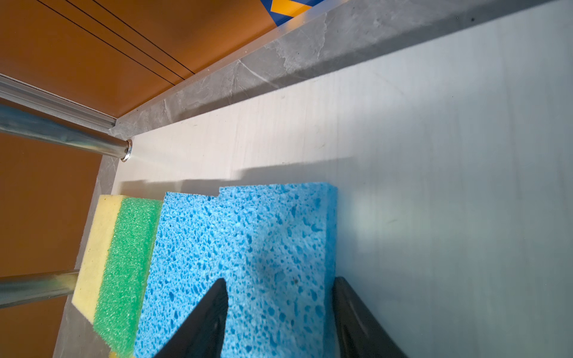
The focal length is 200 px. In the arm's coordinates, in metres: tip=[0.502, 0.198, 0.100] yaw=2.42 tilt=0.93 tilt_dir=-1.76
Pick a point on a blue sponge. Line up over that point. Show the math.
Blue sponge: at (255, 236)
Spot straight below the gripper: (282, 286)
Gap right in the image ≈ -0.018 m
Gap up in the image ≈ 0.022 m
Image right, in the arm's axes = (cos(yaw), sin(yaw)) = (cos(2.42), sin(2.42)) = (-0.751, 0.661)
Image up, in the arm's axes = (-sin(yaw), cos(yaw)) = (-0.661, -0.751)
Move = gap right × image right + gap up × image up = -0.018 × (-0.751, 0.661) + 0.022 × (-0.661, -0.751) = (-0.001, -0.028) m
Goal = tip + move = (0.502, 0.198) + (-0.001, -0.028) = (0.501, 0.170) m
Distance to move = √((-0.001)² + (-0.028)²) = 0.028 m
Lined up before the move (within 0.02 m)? 0.028 ≥ 0.02, so no
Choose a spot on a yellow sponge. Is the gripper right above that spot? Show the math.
Yellow sponge: at (86, 292)
Spot straight below the gripper: (282, 286)
Gap right in the image ≈ -0.241 m
Gap up in the image ≈ -0.031 m
Image right, in the arm's axes = (cos(yaw), sin(yaw)) = (cos(2.42), sin(2.42)) = (-0.751, 0.661)
Image up, in the arm's axes = (-sin(yaw), cos(yaw)) = (-0.661, -0.751)
Move = gap right × image right + gap up × image up = -0.241 × (-0.751, 0.661) + (-0.031) × (-0.661, -0.751) = (0.201, -0.136) m
Goal = tip + move = (0.502, 0.198) + (0.201, -0.136) = (0.703, 0.062) m
Distance to move = √(0.201² + (-0.136)²) = 0.243 m
Lined up (within 0.02 m)? 0.243 ≥ 0.02, so no
